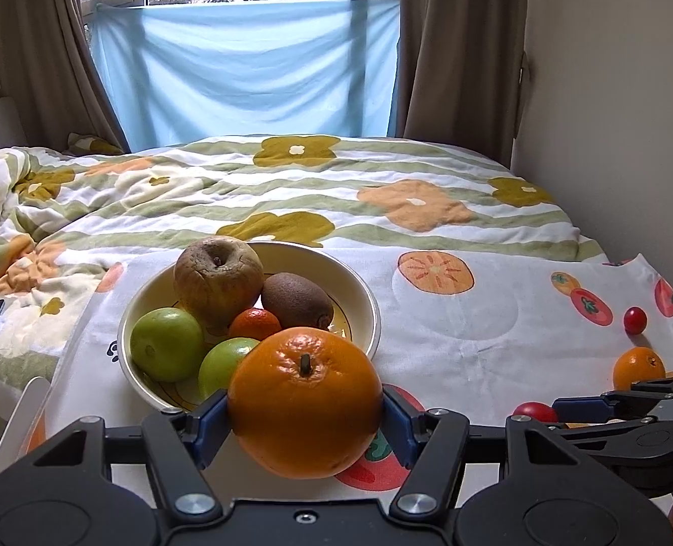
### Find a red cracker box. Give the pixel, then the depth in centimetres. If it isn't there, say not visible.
not visible

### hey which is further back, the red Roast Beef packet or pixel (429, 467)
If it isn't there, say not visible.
not visible

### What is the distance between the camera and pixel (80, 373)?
Estimated at 24.5 cm.

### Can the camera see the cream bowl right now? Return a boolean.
True

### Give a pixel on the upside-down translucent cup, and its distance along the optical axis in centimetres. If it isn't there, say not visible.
not visible

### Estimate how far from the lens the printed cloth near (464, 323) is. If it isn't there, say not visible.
It's 32.6 cm away.

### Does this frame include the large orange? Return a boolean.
True

